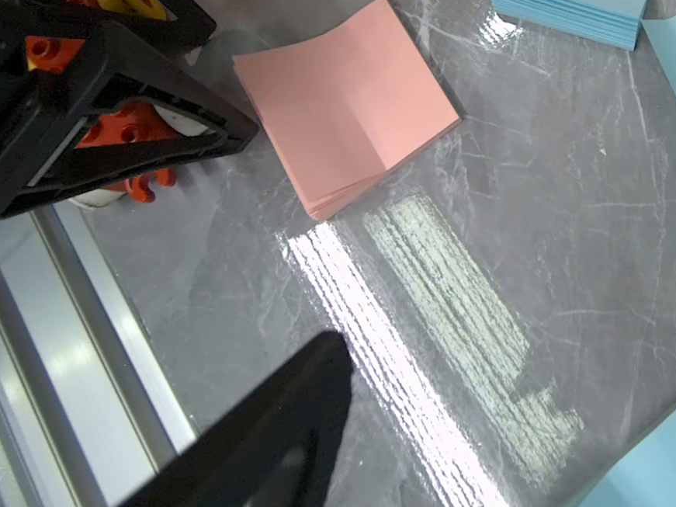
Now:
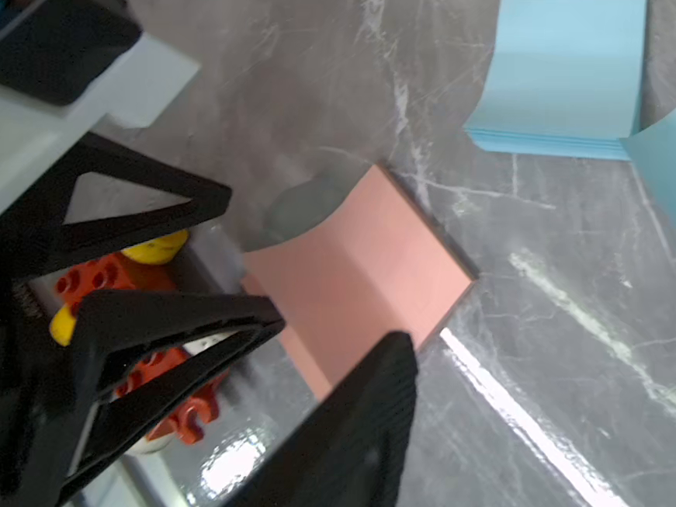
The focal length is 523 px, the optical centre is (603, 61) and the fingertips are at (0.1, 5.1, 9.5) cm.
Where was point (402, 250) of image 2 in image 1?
[393, 79]
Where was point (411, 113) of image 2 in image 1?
out of view
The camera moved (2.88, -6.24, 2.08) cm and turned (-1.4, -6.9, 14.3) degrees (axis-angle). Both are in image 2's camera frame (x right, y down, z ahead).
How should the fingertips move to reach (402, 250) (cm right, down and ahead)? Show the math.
Same point in image 1: (393, 79)
Lens distortion: small, but non-square pixels can throw off triangulation
Depth by eye ~ 25.2 cm
Right of the camera ~ -9.7 cm
Down from the camera ~ 8.5 cm
Offset = (right, down, depth) - fingertips = (-9.7, 8.5, 25.2) - (0.1, 5.1, 9.5) = (-9.8, 3.4, 15.7) cm
Is that point where the fingertips would close? no
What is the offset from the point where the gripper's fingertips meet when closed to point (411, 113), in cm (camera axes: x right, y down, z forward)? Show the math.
Same point in image 1: out of view, so can't triangulate
Depth by eye ~ 27.6 cm
Right of the camera = (x - centre x) * depth / focal length = (411 - 603) * 27.6 / 523 = -10.1 cm
Down from the camera = (y - centre y) * depth / focal length = (113 - 61) * 27.6 / 523 = 2.7 cm
Offset = (right, down, depth) - fingertips = (-10.1, 2.7, 27.6) - (0.1, 5.1, 9.5) = (-10.2, -2.4, 18.1) cm
Is that point where the fingertips would close? no
